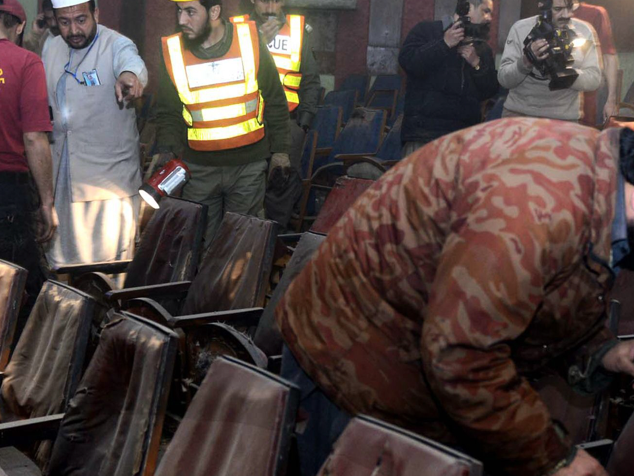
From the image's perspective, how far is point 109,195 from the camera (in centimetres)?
480

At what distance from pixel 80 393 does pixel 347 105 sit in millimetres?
7348

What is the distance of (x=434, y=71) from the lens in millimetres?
5175

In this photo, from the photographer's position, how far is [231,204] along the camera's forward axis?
16.3 feet

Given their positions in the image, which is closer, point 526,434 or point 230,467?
point 526,434

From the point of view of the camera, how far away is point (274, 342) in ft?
11.2

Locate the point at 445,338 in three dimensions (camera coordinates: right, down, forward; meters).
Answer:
(0.21, 0.16, 1.65)

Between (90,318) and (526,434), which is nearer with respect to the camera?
(526,434)

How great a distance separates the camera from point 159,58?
969 centimetres

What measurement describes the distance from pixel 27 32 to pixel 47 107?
581 cm

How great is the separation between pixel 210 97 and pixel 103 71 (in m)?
0.49

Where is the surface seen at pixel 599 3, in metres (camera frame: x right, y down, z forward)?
(3.00, -2.46, 11.16)

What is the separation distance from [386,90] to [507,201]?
8414mm

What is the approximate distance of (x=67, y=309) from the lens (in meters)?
2.99

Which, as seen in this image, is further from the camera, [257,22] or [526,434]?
[257,22]

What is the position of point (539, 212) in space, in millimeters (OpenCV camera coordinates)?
(352, -38, 1636)

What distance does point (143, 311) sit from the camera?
13.2 feet

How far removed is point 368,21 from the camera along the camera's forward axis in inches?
414

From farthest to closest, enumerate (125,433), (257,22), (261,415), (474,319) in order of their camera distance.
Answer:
(257,22), (125,433), (261,415), (474,319)

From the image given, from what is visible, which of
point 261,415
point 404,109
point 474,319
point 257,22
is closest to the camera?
point 474,319

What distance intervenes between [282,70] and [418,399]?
585cm

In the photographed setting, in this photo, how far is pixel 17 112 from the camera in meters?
4.05

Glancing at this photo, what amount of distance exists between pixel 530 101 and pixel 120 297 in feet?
6.91
